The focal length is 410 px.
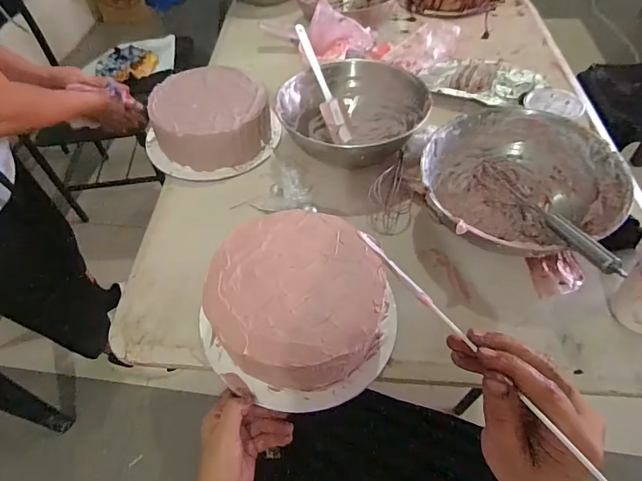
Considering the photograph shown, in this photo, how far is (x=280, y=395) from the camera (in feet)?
1.481

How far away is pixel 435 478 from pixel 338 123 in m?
0.561

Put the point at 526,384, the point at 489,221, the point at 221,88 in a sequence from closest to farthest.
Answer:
the point at 526,384 < the point at 489,221 < the point at 221,88

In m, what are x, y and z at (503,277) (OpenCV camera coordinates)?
(0.235, 0.048, 0.550)

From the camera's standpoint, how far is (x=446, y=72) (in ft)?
2.711

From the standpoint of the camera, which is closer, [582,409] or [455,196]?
[582,409]

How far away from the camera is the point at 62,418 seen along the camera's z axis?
1077 mm

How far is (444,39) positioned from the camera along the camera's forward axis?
34.14 inches

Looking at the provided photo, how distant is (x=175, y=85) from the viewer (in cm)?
69.4

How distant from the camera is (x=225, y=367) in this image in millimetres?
472

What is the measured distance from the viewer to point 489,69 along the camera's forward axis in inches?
30.53

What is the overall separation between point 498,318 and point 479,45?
67.1 centimetres

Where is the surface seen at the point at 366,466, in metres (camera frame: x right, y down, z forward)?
(0.062, 0.316, 0.574)

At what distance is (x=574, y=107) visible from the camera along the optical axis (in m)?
0.633

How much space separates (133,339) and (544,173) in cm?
61.3

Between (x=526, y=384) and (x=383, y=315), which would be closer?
(x=526, y=384)

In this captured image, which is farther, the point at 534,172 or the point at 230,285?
the point at 534,172

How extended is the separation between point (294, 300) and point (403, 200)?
0.278 metres

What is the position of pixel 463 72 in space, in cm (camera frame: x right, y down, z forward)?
(26.5, -31.8, 79.2)

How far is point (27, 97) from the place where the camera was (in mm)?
561

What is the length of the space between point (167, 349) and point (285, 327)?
175mm

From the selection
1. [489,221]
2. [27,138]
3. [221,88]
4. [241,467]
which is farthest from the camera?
[27,138]

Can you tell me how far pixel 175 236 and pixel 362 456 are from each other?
417mm
